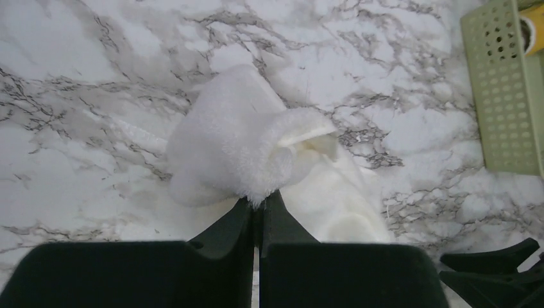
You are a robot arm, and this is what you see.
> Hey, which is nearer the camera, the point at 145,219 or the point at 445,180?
The point at 145,219.
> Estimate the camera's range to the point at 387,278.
About 3.1 centimeters.
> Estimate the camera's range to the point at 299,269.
About 3.2 centimeters.
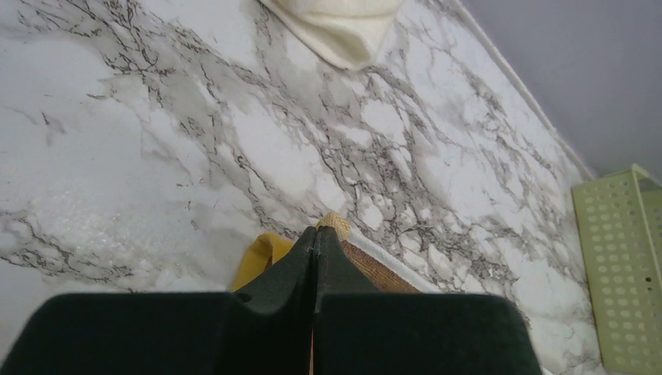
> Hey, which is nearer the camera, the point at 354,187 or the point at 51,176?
The point at 51,176.
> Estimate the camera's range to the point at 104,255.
About 17.7 centimeters.
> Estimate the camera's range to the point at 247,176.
About 23.3 centimeters.
